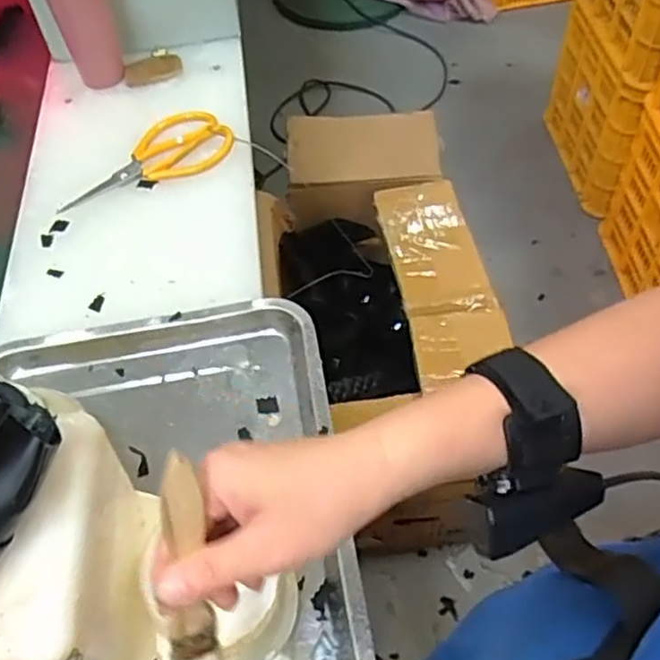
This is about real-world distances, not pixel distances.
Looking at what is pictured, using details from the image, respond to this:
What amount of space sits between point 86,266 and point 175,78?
29.6 cm

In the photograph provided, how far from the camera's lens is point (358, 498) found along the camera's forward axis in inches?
12.37

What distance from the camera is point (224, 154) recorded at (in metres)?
0.73

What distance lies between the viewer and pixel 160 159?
2.416 feet

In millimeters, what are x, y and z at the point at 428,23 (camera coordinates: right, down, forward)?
(316, -988, 2252)

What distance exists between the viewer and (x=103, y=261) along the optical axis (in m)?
0.67

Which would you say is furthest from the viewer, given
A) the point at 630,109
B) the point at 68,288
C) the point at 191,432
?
the point at 630,109

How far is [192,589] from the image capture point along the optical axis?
314 millimetres

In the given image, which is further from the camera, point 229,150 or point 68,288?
point 229,150

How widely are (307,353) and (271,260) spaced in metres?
0.73

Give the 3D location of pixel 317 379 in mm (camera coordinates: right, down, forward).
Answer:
(-10, 38, 557)

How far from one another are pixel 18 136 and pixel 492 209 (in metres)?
1.16

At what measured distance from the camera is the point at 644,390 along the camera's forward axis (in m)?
0.33

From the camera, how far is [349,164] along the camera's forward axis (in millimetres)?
1379

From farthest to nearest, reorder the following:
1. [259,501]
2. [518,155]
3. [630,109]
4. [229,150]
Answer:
[518,155]
[630,109]
[229,150]
[259,501]

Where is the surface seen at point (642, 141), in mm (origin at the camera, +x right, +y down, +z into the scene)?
(641, -388, 1466)

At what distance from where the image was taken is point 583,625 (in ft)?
1.02

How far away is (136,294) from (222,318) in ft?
0.32

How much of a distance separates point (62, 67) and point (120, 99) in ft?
0.32

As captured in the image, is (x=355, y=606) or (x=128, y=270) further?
(x=128, y=270)

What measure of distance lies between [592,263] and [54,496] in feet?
4.94

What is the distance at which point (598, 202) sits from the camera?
1700mm

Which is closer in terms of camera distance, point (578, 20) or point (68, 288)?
point (68, 288)
